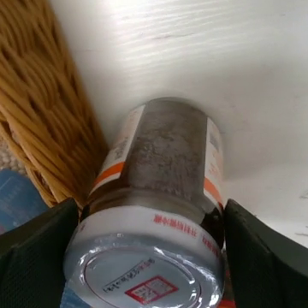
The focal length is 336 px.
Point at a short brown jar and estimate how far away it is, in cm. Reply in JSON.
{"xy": [165, 152], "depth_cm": 14.4}
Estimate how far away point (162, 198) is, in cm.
12.2
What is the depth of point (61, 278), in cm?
12.5
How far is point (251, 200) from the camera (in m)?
0.22
